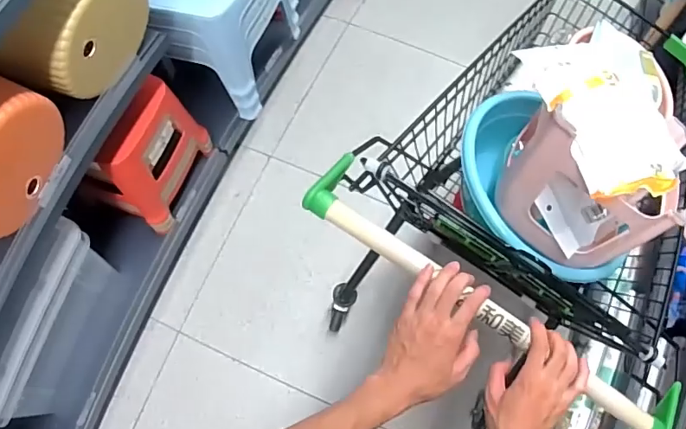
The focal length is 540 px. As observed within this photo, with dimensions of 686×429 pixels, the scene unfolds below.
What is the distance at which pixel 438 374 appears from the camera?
52.9 centimetres

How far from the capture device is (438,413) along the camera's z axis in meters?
1.346

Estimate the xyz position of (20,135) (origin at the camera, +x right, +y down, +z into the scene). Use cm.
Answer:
(-52.1, -14.6, 75.3)

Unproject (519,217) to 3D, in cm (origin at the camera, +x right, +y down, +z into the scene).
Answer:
(28.3, 0.0, 83.0)

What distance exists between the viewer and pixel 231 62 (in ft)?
4.273

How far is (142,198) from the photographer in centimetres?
125.2

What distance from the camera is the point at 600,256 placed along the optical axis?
795 mm

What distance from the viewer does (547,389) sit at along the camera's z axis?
0.527 meters

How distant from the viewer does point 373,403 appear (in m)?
0.488

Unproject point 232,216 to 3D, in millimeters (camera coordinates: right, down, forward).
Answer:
(-326, 2, 1560)

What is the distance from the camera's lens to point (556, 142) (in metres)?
0.702

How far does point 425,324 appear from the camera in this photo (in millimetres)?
543
